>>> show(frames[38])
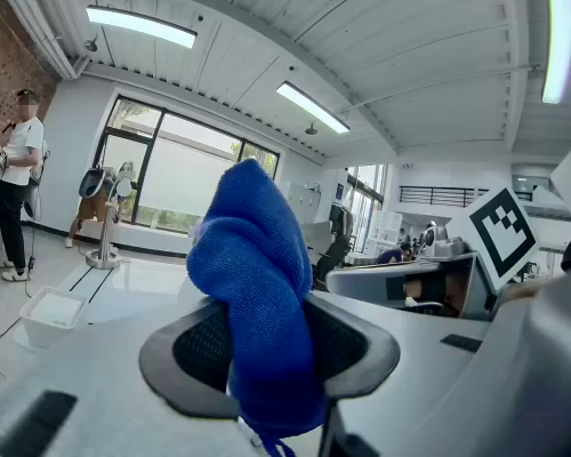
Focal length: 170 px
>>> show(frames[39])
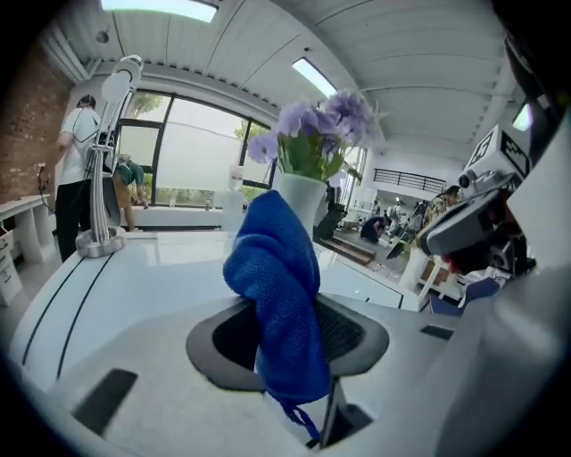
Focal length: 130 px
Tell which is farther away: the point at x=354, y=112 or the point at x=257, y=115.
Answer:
That would be the point at x=257, y=115.
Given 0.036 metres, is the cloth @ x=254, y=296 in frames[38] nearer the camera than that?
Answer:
No.
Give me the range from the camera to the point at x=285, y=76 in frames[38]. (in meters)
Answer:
Around 1.77 metres.
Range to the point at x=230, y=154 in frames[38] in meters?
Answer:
3.24 metres or so.
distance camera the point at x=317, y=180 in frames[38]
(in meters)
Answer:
4.33 metres or so.
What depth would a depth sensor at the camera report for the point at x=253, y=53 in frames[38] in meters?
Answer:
That's 1.41 metres.
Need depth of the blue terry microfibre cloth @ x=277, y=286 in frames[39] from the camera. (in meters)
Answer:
It's about 0.09 metres away.
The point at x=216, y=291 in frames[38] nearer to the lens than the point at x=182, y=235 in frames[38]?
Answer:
Yes.
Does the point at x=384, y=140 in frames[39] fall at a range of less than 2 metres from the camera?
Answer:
No.
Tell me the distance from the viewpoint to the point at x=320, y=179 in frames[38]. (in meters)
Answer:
I'd say 4.37 metres.
